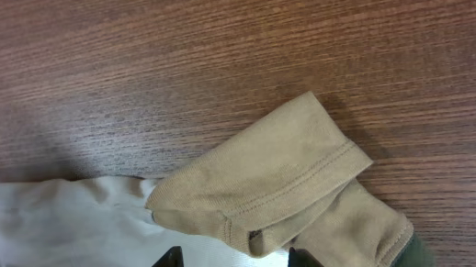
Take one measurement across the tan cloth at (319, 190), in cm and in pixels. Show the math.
Real size ≈ 9.9 cm
Opposite edges: (212, 150), (411, 225)
Size in the image = sqrt((411 - 212)^2 + (225 - 150)^2) = 213 px
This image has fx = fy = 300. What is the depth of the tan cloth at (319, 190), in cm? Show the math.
Distance = focal length * real size / size in the image = 300 * 9.9 / 213 = 13.9 cm
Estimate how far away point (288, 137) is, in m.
0.14
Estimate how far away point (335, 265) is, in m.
0.14
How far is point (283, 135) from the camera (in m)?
0.14
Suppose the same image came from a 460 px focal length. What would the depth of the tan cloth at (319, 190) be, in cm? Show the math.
Distance = focal length * real size / size in the image = 460 * 9.9 / 213 = 21.4 cm
